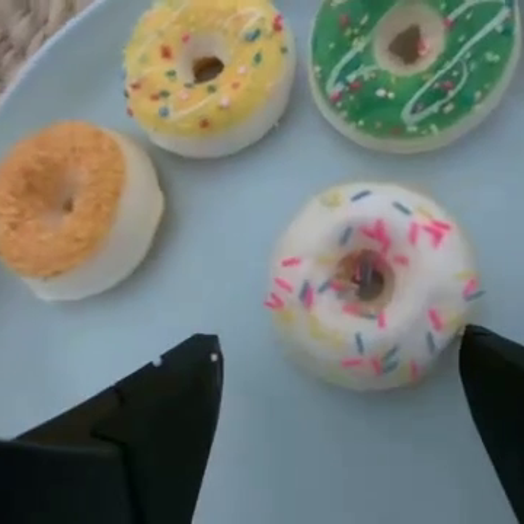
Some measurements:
Input: If a cover slid in from the right edge of the image, would the yellow donut seen at <207, 66> be hidden after or before the orange donut seen at <69, 204>?
Output: before
Input: Which direction, right or left, in the image should the green donut seen at <421, 58> be carried to place it onto the orange donut seen at <69, 204>?
Output: left
Input: With y measured upward from the image's bottom edge, is the y of the yellow donut seen at <207, 66> less than the y of the orange donut seen at <69, 204>?
Output: no
